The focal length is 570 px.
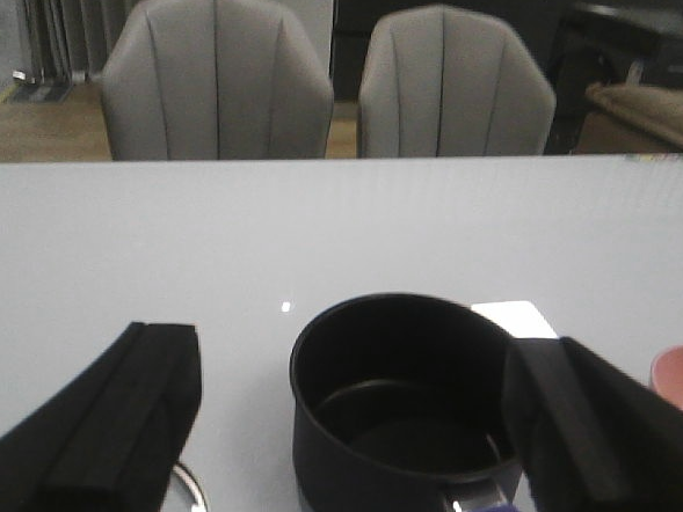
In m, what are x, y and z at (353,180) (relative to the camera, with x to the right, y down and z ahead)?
(0.017, -0.114, 0.847)

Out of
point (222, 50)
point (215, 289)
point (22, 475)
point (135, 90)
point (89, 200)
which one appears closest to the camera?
point (22, 475)

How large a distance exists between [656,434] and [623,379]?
0.01 metres

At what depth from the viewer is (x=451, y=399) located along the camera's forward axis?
1.497 ft

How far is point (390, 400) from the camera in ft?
1.52

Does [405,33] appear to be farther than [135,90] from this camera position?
Yes

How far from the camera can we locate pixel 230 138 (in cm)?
133.4

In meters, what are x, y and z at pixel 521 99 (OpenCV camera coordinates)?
(0.425, -0.372, 1.329)

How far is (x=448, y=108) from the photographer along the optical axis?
1384mm

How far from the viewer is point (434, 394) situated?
1.523 ft

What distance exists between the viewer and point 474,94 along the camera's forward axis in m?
1.37

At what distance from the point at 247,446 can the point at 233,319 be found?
15.1 cm

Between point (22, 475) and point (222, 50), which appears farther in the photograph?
point (222, 50)

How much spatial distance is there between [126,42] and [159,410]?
4.087ft

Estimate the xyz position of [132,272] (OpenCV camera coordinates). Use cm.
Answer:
(-22.0, 1.7, 60.7)

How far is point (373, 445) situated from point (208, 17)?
110.9 centimetres

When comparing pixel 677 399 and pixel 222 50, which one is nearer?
pixel 677 399

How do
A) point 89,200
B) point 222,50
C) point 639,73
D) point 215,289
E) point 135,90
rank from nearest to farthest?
point 215,289
point 89,200
point 135,90
point 222,50
point 639,73

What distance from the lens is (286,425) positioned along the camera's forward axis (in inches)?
17.53

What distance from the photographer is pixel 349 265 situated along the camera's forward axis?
0.65m

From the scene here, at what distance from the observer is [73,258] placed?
62.1 cm

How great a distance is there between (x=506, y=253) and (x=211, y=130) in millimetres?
850

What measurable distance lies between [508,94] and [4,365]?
1.19m
